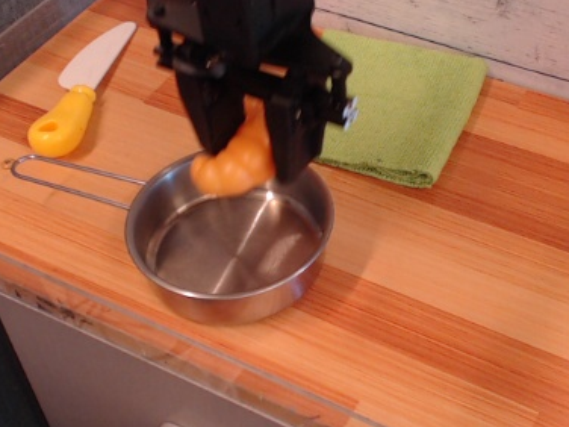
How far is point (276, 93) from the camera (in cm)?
37.8
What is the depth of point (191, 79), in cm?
40.0
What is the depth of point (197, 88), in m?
0.403
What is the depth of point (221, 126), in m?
0.429
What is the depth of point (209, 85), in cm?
41.0
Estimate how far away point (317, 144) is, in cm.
41.7
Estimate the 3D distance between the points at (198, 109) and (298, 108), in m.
0.056
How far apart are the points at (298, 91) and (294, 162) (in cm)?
3.6
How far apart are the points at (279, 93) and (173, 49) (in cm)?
6.6
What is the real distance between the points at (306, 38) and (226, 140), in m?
0.078
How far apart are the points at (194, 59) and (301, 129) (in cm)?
5.9
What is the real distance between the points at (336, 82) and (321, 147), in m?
0.054
